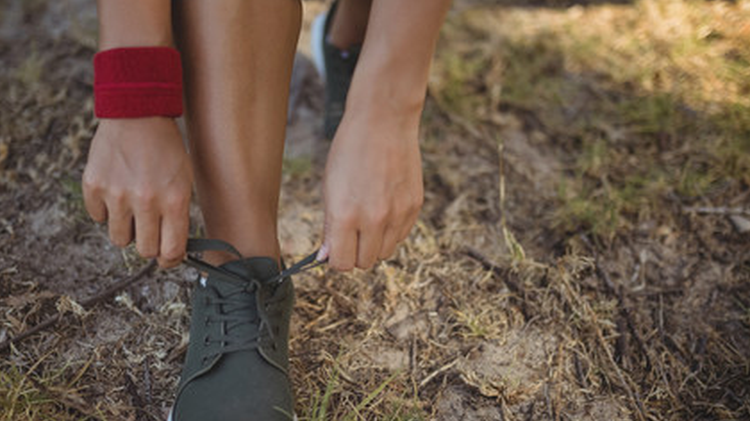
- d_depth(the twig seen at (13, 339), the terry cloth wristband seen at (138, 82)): 11 cm
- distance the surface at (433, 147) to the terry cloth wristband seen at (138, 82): 45 cm
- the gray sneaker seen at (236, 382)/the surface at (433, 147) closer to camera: the gray sneaker seen at (236, 382)
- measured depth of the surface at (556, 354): 62 cm
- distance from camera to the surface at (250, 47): 54 cm
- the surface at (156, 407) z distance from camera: 57 cm
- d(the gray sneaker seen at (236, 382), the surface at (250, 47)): 28 cm
